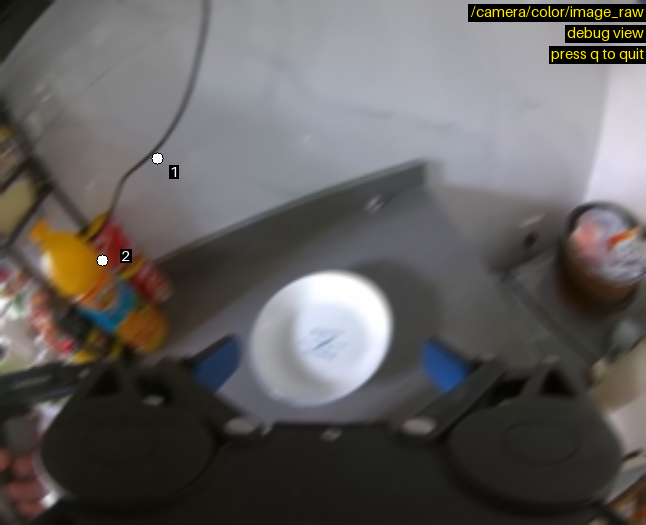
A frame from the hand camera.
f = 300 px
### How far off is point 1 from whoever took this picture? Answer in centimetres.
37.5 cm, roughly.

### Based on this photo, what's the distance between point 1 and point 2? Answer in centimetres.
About 17.3 cm, straight-line.

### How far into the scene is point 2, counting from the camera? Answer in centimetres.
I'd say 33.8 cm.

